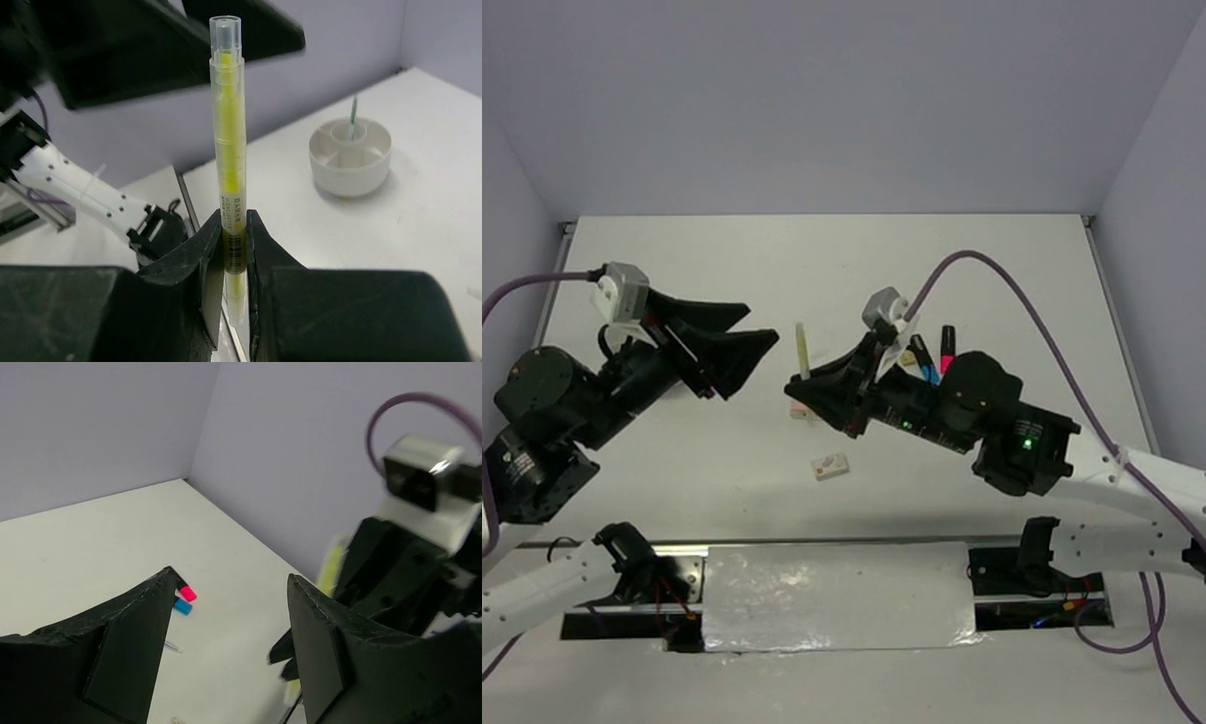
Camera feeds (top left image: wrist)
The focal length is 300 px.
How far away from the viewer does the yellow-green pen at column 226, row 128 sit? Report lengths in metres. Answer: 0.093 m
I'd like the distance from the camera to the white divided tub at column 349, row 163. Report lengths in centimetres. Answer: 53.8 cm
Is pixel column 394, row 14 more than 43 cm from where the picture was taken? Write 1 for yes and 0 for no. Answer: 1
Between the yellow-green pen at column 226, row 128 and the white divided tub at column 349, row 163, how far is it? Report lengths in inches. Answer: 19.1 in
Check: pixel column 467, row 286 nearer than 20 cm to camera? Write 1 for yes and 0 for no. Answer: 0
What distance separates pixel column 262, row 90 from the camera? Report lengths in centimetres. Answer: 74.4 cm
